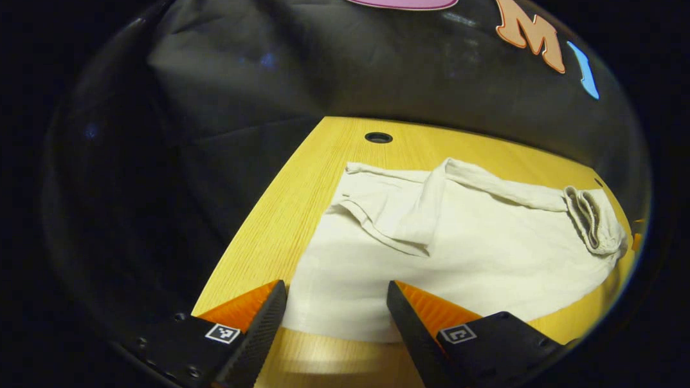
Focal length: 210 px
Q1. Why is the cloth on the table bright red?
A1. The cloth on the table isn't red; it's an off-white colour.

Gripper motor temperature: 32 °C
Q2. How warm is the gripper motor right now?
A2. The gripper motor is at 32 °C.

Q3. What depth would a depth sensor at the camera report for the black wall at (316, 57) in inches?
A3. 13.3 in

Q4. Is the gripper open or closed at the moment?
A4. The gripper is open, with a clear gap between its two fingers.

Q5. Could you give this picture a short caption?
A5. A robot gripper reaches over a pale, partly folded garment on a wooden table.

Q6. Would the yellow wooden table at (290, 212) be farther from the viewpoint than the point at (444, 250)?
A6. Yes

